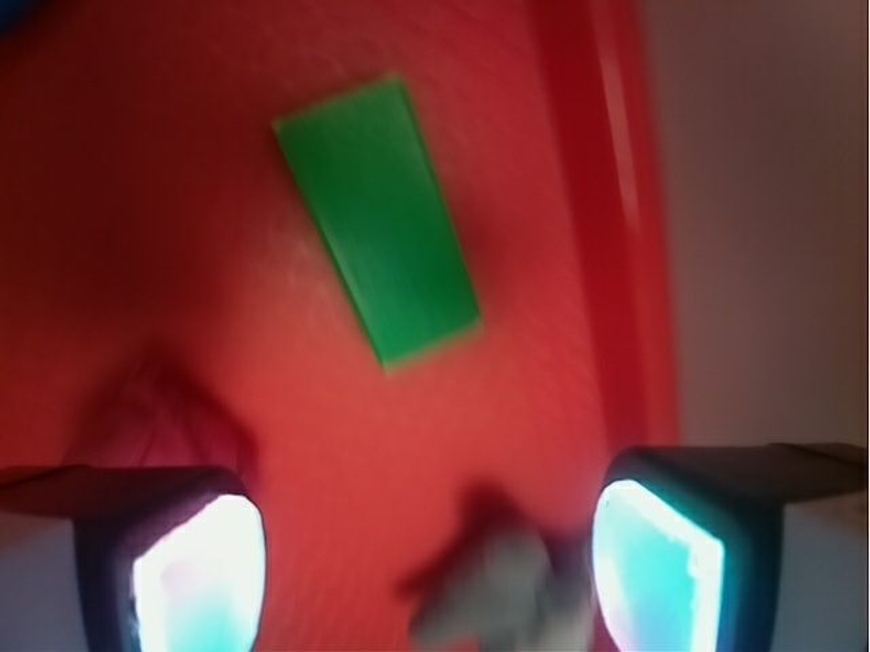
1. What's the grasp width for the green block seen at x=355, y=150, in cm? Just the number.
3.4
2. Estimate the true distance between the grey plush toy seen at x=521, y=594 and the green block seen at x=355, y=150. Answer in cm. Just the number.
15.5
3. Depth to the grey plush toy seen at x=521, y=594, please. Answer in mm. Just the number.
156
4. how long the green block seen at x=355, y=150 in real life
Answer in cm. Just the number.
7.0
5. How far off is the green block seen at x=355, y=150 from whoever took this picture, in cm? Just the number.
11.0
